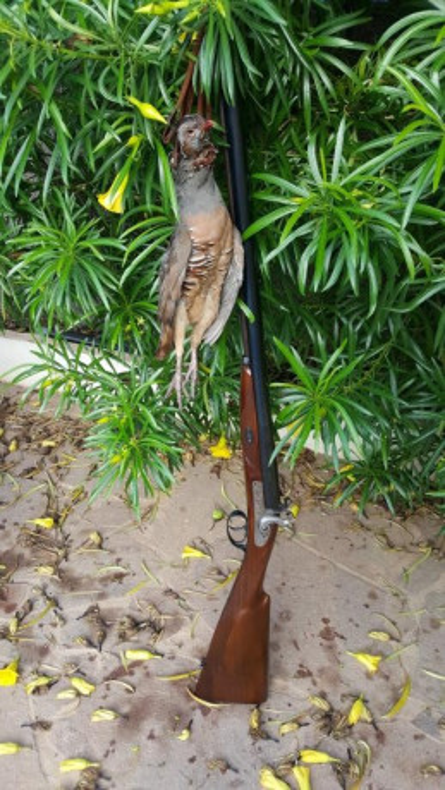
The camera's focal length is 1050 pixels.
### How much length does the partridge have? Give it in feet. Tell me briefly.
1.5 feet, roughly.

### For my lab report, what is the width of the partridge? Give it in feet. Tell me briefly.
roughly 0.4 feet

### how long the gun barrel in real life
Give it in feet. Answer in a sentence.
It measures roughly 2.2 feet.

